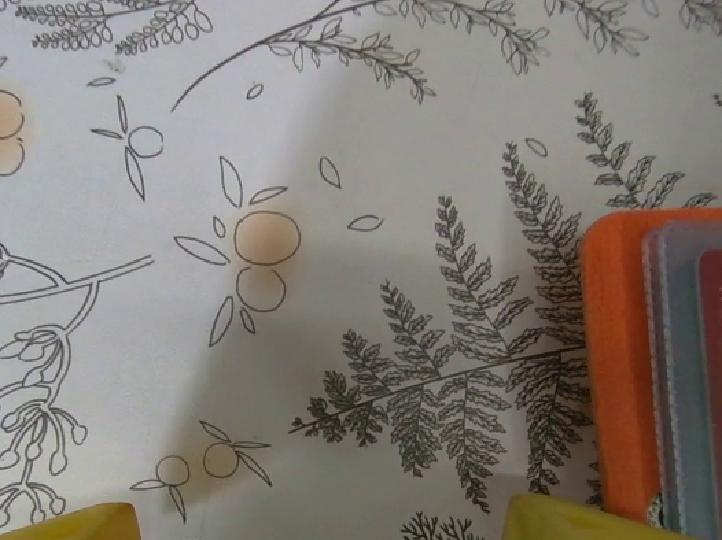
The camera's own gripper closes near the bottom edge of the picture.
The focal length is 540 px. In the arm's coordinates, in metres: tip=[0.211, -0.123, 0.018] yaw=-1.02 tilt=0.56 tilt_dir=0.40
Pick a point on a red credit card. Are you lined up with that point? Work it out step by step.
Red credit card: pixel (721, 267)
Going straight down, the gripper lands at: (318, 514)
Error right in the image ~ 0.063 m
Error up in the image ~ 0.041 m
Image right, in the arm's axes = (cos(yaw), sin(yaw)) = (cos(-1.02), sin(-1.02)) = (0.523, -0.852)
Image up, in the arm's axes = (-sin(yaw), cos(yaw)) = (0.852, 0.523)
Move = error right * image right + error up * image up = 0.063 * (0.523, -0.852) + 0.041 * (0.852, 0.523) = (0.068, -0.032) m
Goal = tip + move = (0.211, -0.123) + (0.068, -0.032) = (0.279, -0.155) m
Length of the move = sqrt(0.068**2 + (-0.032)**2) = 0.075 m
Lined up (within 0.02 m)? 0.075 >= 0.02, so no
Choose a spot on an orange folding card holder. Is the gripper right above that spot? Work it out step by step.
Orange folding card holder: pixel (616, 321)
Going straight down, the gripper lands at: (318, 514)
Error right in the image ~ 0.049 m
Error up in the image ~ 0.034 m
Image right, in the arm's axes = (cos(yaw), sin(yaw)) = (cos(-1.02), sin(-1.02)) = (0.523, -0.852)
Image up, in the arm's axes = (-sin(yaw), cos(yaw)) = (0.852, 0.523)
Move = error right * image right + error up * image up = 0.049 * (0.523, -0.852) + 0.034 * (0.852, 0.523) = (0.055, -0.024) m
Goal = tip + move = (0.211, -0.123) + (0.055, -0.024) = (0.266, -0.147) m
Length of the move = sqrt(0.055**2 + (-0.024)**2) = 0.060 m
Lined up (within 0.02 m)? 0.060 >= 0.02, so no
